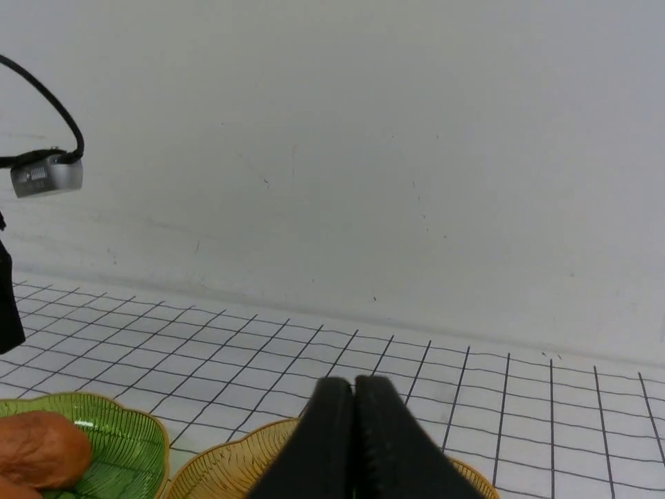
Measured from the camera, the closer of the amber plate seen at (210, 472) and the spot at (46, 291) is the amber plate seen at (210, 472).
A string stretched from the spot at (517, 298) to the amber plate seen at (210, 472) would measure 0.442 metres.
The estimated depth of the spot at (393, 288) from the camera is 0.826 metres.
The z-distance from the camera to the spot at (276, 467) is 0.084 metres.
